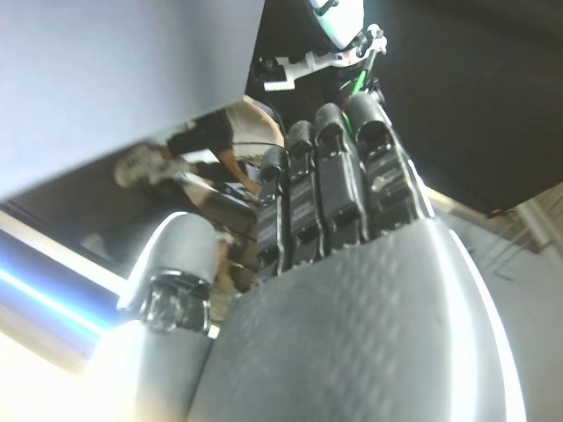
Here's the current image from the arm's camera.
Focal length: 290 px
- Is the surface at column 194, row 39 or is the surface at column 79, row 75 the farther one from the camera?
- The surface at column 194, row 39.
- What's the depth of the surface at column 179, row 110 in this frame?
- Approximately 56.3cm.
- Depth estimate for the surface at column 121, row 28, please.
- Approximately 36.0cm.
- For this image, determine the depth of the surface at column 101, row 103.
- Approximately 38.3cm.
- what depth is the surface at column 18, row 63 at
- Approximately 26.8cm.
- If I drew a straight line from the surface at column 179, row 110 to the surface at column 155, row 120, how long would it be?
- Approximately 7.0cm.
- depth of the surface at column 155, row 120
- Approximately 50.7cm.
